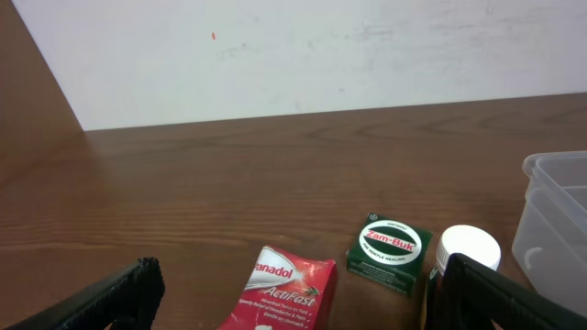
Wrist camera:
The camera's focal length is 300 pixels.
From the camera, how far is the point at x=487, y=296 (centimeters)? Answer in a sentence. The camera is separated from the point at x=487, y=296 by 7 centimeters.
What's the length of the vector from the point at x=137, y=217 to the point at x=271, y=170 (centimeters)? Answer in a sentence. The point at x=137, y=217 and the point at x=271, y=170 sit about 19 centimeters from each other.
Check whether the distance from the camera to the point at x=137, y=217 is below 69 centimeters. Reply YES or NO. YES.
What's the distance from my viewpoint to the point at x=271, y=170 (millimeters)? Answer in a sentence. Along the camera's viewing axis, the point at x=271, y=170 is 452 millimeters out.
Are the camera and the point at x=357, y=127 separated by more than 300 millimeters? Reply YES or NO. YES.
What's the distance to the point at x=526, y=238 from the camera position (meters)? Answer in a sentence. The estimated depth of the point at x=526, y=238 from the camera is 0.25 meters.
